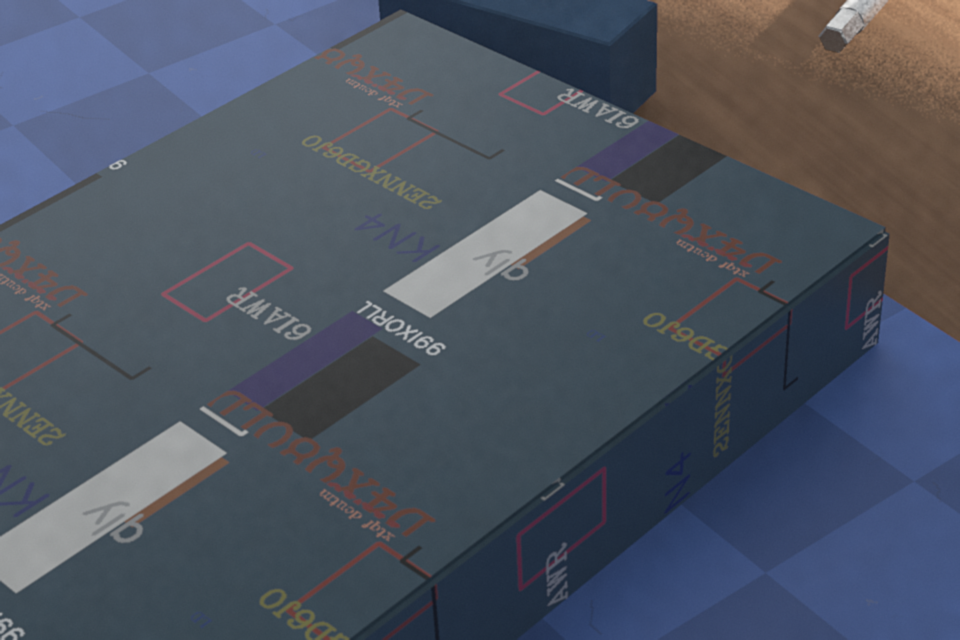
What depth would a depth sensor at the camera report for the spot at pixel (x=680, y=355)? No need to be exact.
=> about 34 cm
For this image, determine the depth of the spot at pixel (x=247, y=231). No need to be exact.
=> about 37 cm
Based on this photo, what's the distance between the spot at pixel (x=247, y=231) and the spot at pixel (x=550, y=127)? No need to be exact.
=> about 7 cm
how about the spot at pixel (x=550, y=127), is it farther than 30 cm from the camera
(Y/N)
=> Y
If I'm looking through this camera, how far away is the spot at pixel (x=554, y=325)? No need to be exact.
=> about 35 cm
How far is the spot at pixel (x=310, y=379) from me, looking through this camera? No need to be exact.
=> about 34 cm
